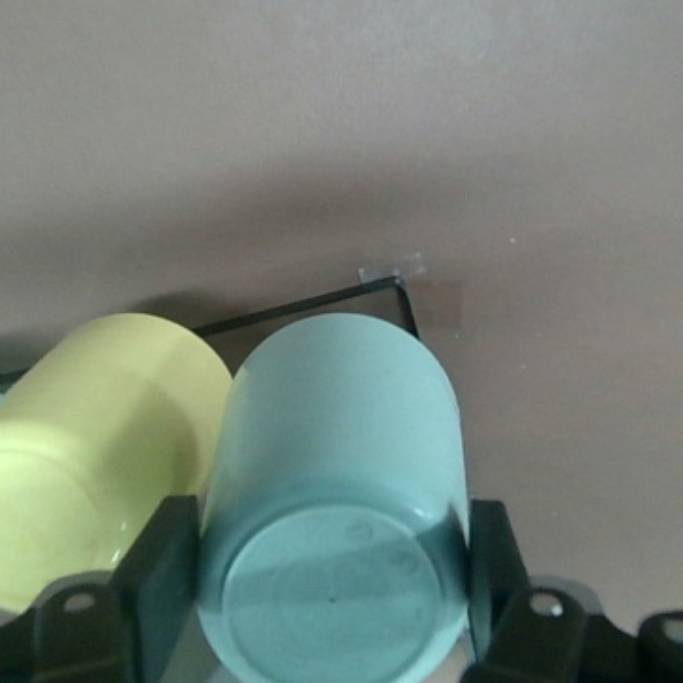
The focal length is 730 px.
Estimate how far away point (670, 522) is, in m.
0.37
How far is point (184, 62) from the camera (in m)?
0.31
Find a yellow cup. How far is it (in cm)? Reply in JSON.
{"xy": [40, 498], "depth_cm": 18.0}
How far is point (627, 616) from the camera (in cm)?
38.5
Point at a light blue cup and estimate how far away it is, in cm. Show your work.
Position in the image: (336, 503)
Edge pixels: (205, 513), (466, 513)
Apparent span = 466 - 205 = 261 px
Physical span ~ 5.2 cm
Distance from the camera = focal length * physical span / apparent span = 730 * 5.2 / 261 = 14.5 cm
